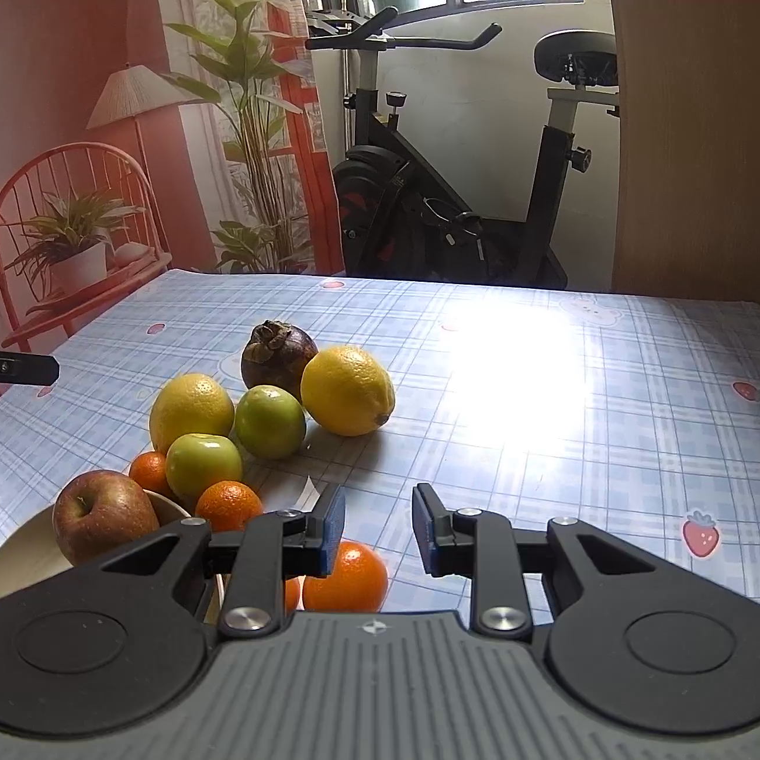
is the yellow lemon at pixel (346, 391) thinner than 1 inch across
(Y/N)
N.
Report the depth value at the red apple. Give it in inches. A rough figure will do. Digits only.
7
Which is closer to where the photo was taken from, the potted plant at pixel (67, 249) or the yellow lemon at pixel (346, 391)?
yellow lemon
